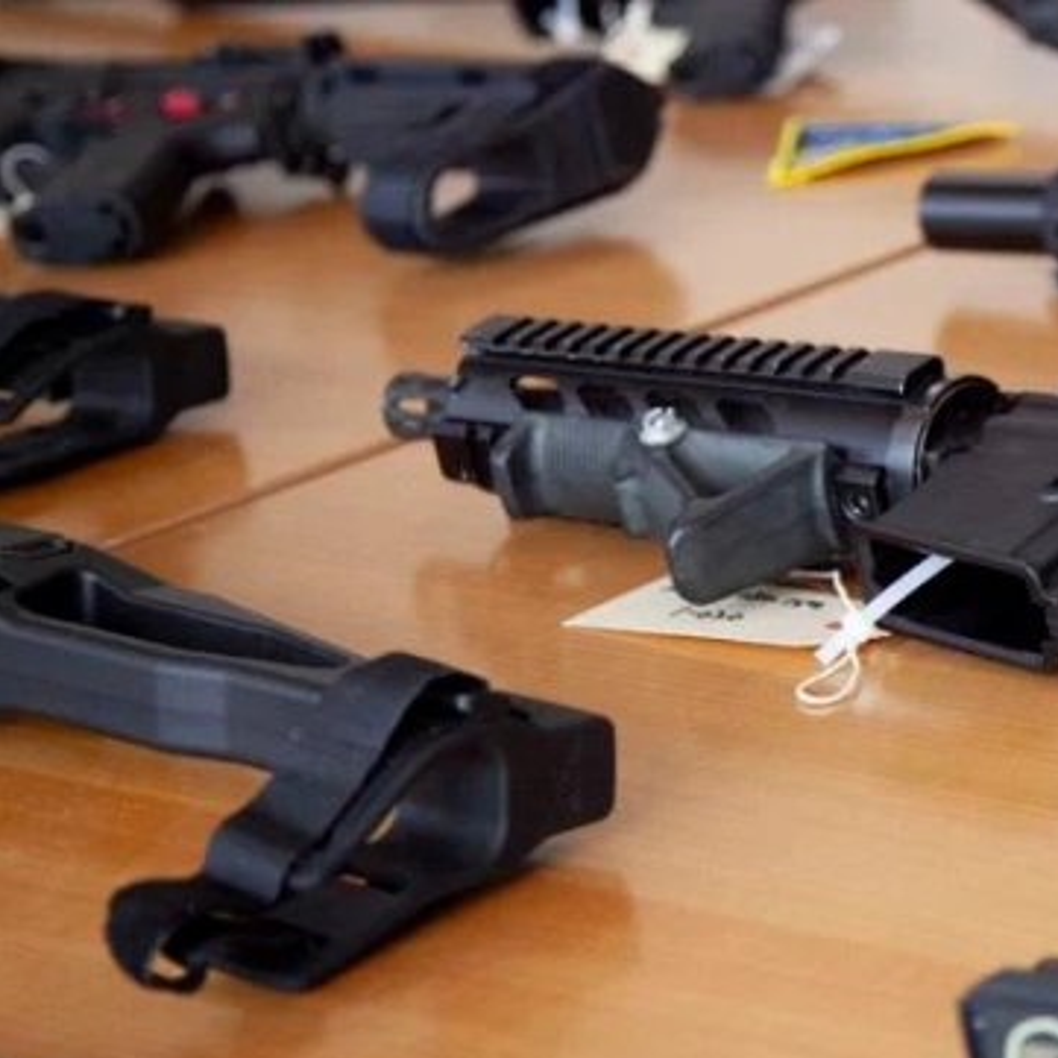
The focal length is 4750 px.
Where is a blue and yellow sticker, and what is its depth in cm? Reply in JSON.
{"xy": [868, 145], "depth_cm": 205.5}
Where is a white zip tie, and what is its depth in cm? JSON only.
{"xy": [857, 637], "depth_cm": 145.2}
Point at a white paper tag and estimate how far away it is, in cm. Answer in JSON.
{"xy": [722, 616], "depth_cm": 149.2}
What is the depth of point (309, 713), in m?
1.310
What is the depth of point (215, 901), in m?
1.278
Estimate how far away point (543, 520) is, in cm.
159.7
